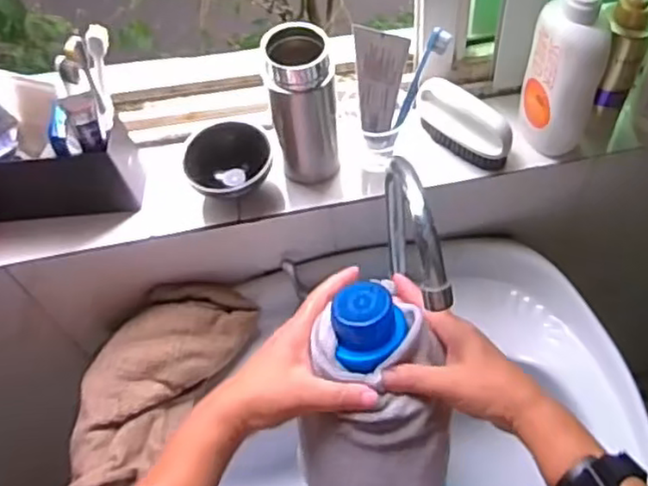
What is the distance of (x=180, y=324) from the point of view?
76.1 cm

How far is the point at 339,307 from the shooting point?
1.796ft

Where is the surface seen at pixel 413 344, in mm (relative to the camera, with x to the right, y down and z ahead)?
(74, 77, 542)

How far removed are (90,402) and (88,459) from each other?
50mm

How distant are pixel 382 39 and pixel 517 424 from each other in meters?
0.337

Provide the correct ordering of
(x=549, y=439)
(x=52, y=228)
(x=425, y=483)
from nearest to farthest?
(x=549, y=439) < (x=425, y=483) < (x=52, y=228)

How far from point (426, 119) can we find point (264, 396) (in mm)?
355

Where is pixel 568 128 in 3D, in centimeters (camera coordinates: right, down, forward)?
(26.4, -12.2, 67.3)

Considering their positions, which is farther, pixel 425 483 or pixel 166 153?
pixel 166 153

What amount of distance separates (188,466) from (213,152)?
1.004 ft

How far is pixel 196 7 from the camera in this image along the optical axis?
269.4cm

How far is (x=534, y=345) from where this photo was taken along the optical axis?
2.530 ft

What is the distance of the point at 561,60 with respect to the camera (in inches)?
23.29

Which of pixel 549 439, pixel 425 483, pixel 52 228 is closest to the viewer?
pixel 549 439

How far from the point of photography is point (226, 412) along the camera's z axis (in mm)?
528

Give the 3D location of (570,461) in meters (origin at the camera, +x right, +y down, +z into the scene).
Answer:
(0.180, 0.155, 0.483)

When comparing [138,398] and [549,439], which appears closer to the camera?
[549,439]

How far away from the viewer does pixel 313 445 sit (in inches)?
22.42

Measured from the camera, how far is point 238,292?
79.1 cm

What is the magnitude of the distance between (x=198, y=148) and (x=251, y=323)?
0.202 meters

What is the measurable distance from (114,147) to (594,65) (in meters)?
0.460

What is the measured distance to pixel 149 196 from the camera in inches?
28.81
